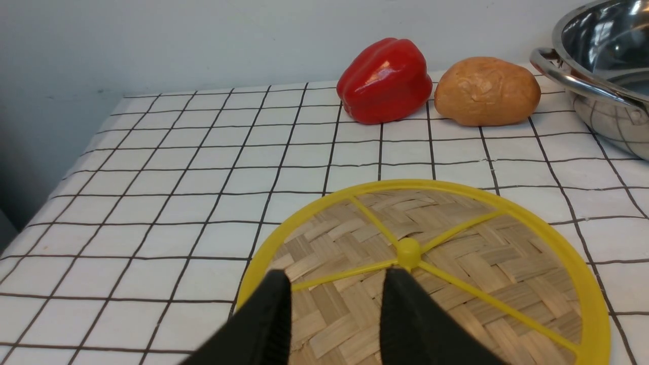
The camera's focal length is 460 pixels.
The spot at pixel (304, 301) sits 280 mm from the camera.
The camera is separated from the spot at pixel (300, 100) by 530 mm.
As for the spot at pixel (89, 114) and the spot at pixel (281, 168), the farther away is the spot at pixel (89, 114).
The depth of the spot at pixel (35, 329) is 304 mm.
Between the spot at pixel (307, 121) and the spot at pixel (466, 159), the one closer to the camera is the spot at pixel (466, 159).
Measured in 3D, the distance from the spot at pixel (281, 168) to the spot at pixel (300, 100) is 134 mm.
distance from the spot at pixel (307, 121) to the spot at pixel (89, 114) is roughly 319 mm
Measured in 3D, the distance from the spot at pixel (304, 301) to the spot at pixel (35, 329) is 182 mm.
